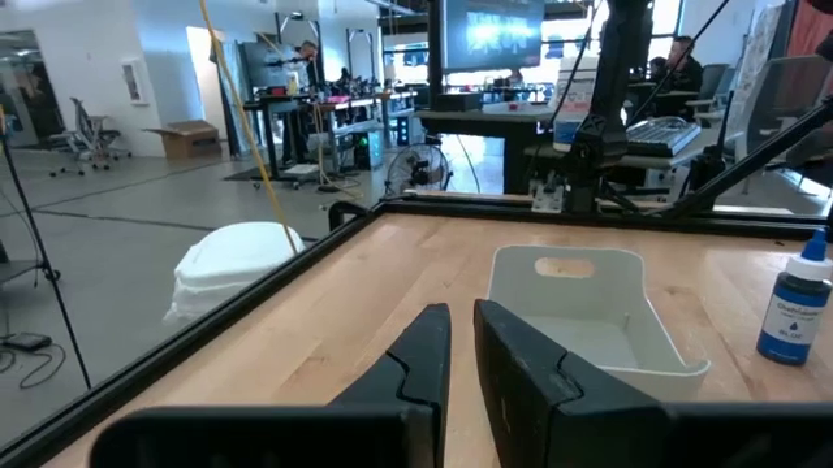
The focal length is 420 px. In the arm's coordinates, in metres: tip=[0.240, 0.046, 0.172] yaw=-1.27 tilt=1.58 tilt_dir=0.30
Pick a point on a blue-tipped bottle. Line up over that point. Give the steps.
Blue-tipped bottle: pixel (802, 285)
Going straight down, the gripper lands: below the picture
Offset right in the picture ≈ 0.300 m
Offset up in the picture ≈ 0.216 m
Picture right, in the arm's axes = (cos(yaw), sin(yaw)) = (cos(-1.27), sin(-1.27)) = (0.296, -0.955)
Picture up, in the arm's axes = (-sin(yaw), cos(yaw)) = (0.955, 0.296)
Move = offset right × picture right + offset up × picture up = 0.300 × (0.296, -0.955) + 0.216 × (0.955, 0.296) = (0.295, -0.223) m
Goal = tip + move = (0.240, 0.046) + (0.295, -0.223) = (0.535, -0.177) m
Length of the move = √(0.295² + (-0.223)²) = 0.370 m
Already lined up (within 0.02 m)? 0.370 ≥ 0.02, so no
